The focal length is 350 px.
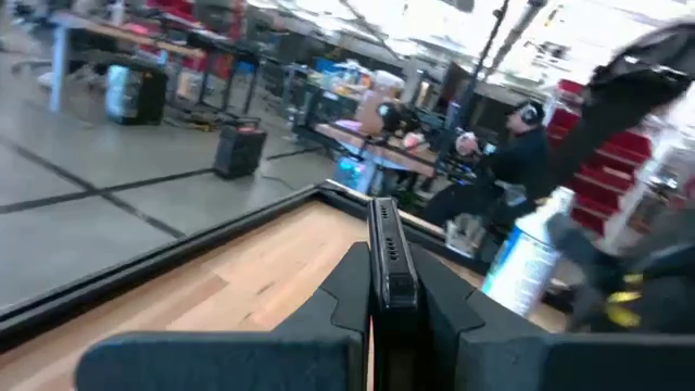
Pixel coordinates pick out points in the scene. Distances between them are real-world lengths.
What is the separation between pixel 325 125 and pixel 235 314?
2.037 meters

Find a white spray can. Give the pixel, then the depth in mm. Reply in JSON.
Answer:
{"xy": [525, 261], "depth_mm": 423}

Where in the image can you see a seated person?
[519,163]

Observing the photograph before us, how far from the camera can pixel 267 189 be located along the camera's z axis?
9.560ft

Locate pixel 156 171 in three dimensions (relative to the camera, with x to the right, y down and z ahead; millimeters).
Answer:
(-1394, -197, 2531)

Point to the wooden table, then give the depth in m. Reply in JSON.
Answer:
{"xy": [235, 288], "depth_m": 0.388}

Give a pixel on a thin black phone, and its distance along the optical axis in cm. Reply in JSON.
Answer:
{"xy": [388, 252], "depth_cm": 9.0}

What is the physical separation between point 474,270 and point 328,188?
34.1 cm

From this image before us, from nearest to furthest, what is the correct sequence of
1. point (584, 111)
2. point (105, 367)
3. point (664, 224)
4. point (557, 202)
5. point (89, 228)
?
point (105, 367), point (664, 224), point (557, 202), point (584, 111), point (89, 228)

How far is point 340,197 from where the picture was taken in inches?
29.53

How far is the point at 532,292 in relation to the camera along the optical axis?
0.427m

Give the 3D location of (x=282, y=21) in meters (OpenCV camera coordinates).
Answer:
(-0.882, -2.338, 4.618)

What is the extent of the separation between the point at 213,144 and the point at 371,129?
1919mm

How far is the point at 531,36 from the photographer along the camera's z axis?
14.822 ft

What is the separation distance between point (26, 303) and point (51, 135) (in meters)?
2.972

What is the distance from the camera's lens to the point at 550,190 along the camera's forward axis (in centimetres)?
55.2

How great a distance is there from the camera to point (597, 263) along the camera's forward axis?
1.038 feet

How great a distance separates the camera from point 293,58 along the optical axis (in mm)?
4586

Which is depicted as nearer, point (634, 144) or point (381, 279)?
point (381, 279)

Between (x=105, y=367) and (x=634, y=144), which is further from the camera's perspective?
(x=634, y=144)

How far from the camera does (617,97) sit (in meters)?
0.444
